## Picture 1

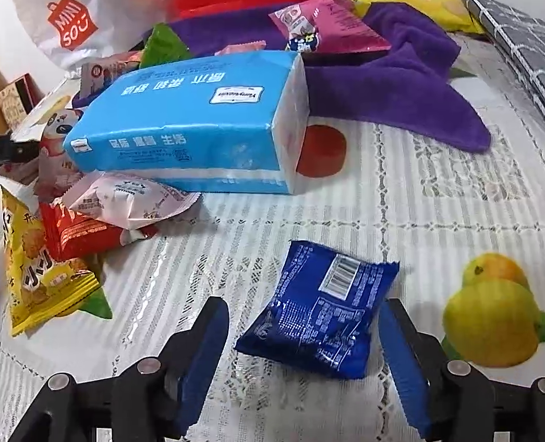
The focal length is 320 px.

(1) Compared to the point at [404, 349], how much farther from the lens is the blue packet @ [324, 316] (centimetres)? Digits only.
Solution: 3.8
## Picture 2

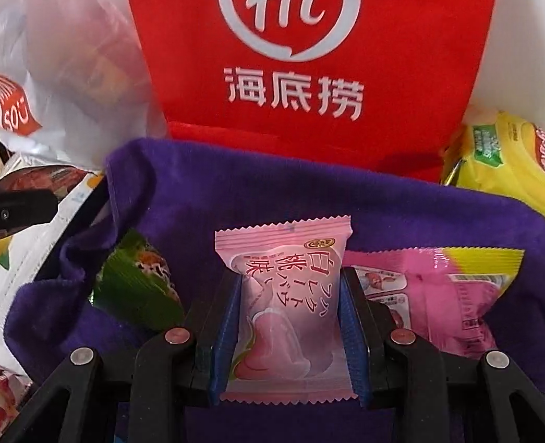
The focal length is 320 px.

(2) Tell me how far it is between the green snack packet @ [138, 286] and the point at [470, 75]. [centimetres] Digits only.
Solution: 21.7
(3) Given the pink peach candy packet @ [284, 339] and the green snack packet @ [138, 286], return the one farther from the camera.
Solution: green snack packet
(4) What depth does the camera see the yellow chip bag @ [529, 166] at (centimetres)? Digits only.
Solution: 19.9
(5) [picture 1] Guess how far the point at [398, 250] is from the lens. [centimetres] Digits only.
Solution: 15.1
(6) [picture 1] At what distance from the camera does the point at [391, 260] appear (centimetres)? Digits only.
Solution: 14.9
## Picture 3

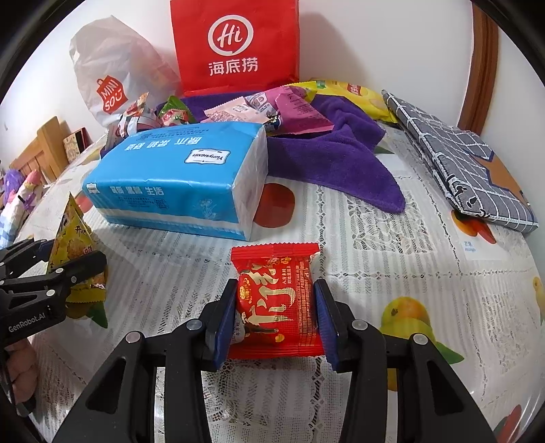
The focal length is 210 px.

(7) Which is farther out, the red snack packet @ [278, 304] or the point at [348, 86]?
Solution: point at [348, 86]
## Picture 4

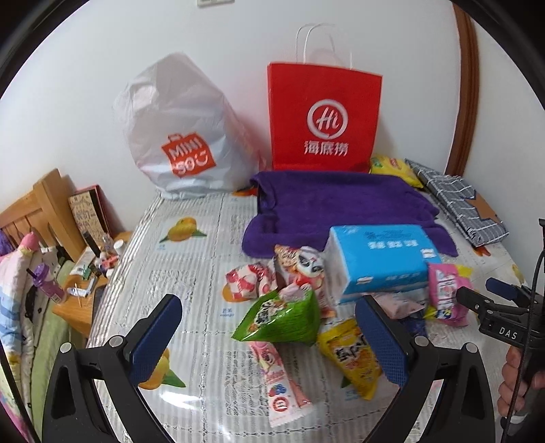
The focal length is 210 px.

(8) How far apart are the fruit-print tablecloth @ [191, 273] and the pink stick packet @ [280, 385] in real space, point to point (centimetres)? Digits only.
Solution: 19.7
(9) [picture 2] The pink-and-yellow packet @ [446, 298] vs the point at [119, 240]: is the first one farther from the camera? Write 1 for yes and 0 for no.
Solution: 0
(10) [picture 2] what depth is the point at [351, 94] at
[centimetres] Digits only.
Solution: 17.7
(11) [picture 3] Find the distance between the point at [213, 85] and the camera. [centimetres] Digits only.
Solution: 31.1
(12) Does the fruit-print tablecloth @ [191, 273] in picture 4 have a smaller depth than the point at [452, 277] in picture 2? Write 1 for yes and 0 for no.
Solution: 0
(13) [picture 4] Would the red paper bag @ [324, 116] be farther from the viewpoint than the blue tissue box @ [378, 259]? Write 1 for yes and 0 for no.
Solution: 1
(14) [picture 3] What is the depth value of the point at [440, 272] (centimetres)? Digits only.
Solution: 12.5
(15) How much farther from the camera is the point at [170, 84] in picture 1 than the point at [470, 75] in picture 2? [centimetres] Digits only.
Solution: 4.1
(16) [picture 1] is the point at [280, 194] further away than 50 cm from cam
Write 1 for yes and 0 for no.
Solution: 0
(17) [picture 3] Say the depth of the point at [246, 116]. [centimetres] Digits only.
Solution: 20.4
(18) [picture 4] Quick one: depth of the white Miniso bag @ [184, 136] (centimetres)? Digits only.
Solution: 32.5
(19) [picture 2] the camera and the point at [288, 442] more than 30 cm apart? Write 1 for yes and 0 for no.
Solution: 0
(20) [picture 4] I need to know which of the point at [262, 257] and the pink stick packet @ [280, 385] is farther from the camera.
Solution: point at [262, 257]
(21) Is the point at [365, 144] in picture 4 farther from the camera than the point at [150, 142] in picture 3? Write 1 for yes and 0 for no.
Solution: 1
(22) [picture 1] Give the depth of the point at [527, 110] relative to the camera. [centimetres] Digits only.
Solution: 19.9
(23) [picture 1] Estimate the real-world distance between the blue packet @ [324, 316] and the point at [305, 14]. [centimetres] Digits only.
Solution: 25.6
